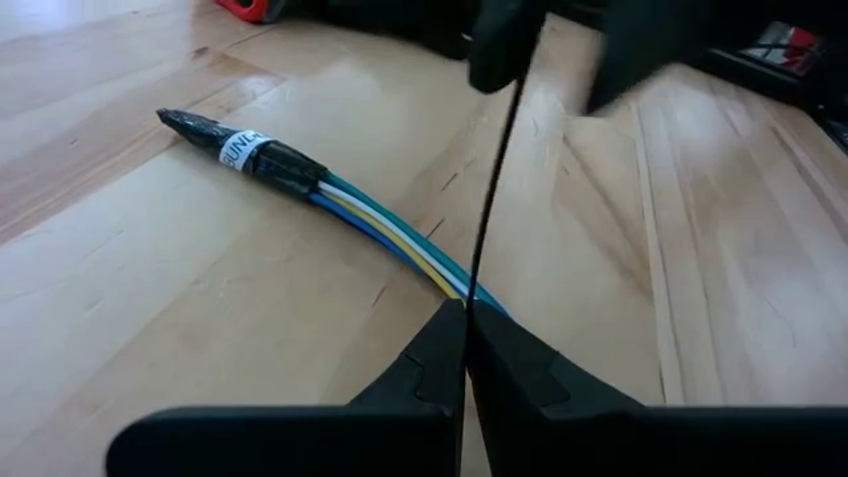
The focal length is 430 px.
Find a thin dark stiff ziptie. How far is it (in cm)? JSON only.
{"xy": [469, 313], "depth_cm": 9.7}
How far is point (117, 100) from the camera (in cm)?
16.1
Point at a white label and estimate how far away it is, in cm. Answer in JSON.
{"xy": [236, 150], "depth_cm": 14.4}
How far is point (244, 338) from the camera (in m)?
0.109
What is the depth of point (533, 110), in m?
0.254
